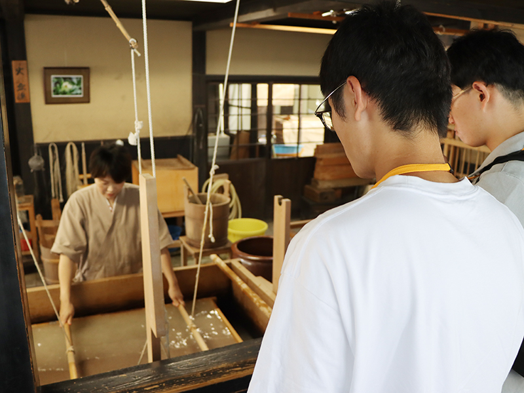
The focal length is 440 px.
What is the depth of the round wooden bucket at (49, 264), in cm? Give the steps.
Endpoints: (49, 247), (52, 283)
True size ≈ 32.2 cm
Size in the image = √((52 - 49)² + (283 - 247)²) = 36 px
Depth = focal length × true size / size in the image = 440 × 32.2 / 36 = 393.6 cm
